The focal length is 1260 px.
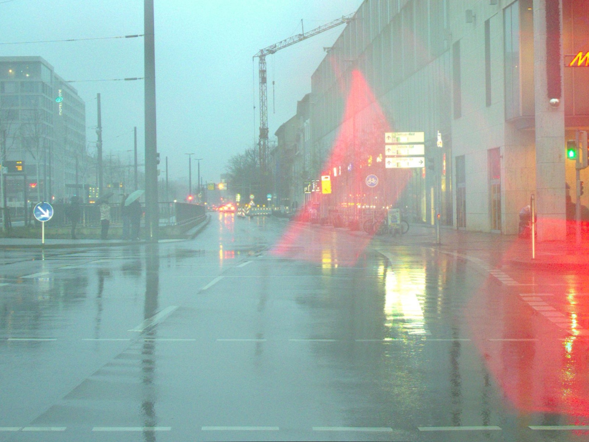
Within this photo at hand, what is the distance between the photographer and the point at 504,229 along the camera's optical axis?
53898 millimetres

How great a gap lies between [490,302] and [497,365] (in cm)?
281

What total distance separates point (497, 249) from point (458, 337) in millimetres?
4276

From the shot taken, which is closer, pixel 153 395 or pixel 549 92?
pixel 153 395

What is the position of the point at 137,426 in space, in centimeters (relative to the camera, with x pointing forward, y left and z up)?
(826, 103, -133)

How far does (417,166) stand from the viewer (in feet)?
186

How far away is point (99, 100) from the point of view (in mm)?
39508

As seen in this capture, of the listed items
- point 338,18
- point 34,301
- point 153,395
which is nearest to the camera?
point 153,395

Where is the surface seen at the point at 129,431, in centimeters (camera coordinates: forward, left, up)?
(814, 107, -135)

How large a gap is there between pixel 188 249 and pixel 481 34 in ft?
52.8

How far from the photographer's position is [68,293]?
39.5 m

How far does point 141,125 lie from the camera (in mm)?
40029

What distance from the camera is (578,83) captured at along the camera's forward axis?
48.4 meters

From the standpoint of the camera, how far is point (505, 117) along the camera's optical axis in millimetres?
52629

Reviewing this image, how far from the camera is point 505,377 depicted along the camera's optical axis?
56.1 metres

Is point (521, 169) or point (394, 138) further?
point (394, 138)

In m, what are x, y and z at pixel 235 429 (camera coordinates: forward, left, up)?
(8.19, 0.39, -1.35)

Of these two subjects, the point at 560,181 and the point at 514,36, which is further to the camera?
the point at 514,36

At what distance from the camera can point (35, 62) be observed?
39.1 m

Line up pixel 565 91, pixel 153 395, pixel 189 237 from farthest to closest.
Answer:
pixel 189 237 > pixel 565 91 > pixel 153 395

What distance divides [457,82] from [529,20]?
27.6 ft

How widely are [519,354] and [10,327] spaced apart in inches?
1009

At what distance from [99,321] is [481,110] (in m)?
24.7
